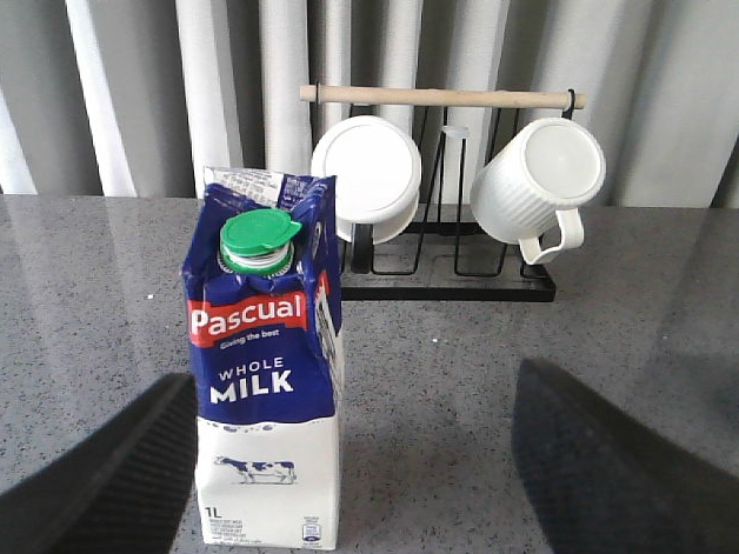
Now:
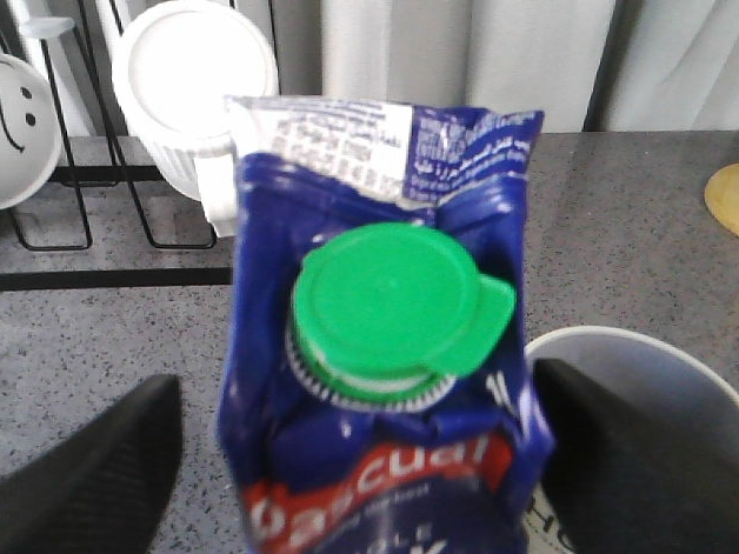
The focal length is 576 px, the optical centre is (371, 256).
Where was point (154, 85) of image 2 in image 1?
[539, 164]
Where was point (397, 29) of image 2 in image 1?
hidden
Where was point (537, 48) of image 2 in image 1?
[684, 146]
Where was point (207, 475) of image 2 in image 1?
hidden
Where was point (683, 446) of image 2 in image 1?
on the gripper
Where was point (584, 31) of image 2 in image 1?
[721, 136]
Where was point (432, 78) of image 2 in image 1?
hidden
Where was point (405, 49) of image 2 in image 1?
hidden
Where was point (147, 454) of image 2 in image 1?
on the gripper
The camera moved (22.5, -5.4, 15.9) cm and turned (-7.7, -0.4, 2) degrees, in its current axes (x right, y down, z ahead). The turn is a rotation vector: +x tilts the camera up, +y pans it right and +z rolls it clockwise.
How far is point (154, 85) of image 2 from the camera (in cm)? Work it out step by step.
In image 1: (539, 164)
Lens distortion: small
With the camera's turn undone = (539, 164) rotated by (7.7, 0.4, -2) degrees = (544, 76)
Parallax in x = 544 − 154 = 390 px
Pixels from centre = 544 − 371 = 173 px
Depth = (focal length × move right − pixels from centre × move ahead) ÷ parallax = (576 × 22.5 − 173 × 15.9) ÷ 390 = (12960 − 2750.7) ÷ 390 = 10209.3 ÷ 390 = 26.2 cm
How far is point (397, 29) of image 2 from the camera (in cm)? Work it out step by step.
In image 1: hidden, so can't triangulate
Estimated depth ≈ 47.8 cm
